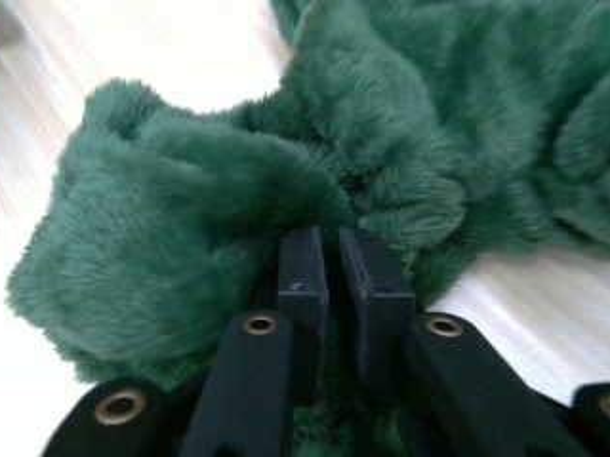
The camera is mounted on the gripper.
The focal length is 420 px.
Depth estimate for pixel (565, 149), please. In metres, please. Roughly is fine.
0.10m

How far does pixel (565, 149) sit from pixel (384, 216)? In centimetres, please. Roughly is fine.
5cm

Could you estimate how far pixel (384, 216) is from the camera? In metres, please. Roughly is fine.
0.09m

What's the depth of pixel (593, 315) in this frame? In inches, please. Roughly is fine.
5in

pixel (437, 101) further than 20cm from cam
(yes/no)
No

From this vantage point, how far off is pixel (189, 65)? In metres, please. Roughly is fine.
0.17m

